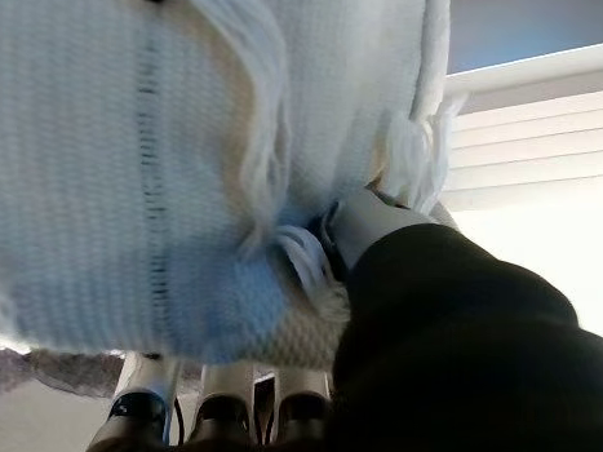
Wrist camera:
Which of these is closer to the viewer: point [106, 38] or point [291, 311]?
Point [106, 38].

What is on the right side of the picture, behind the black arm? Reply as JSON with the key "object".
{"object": "window with white blinds"}

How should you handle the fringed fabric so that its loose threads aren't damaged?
Grip it by the woven part rather than the tassels, and move it gently so the threads don't snag or get pulled.

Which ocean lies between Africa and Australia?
The Indian Ocean lies between Africa and Australia.

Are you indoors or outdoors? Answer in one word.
Indoors

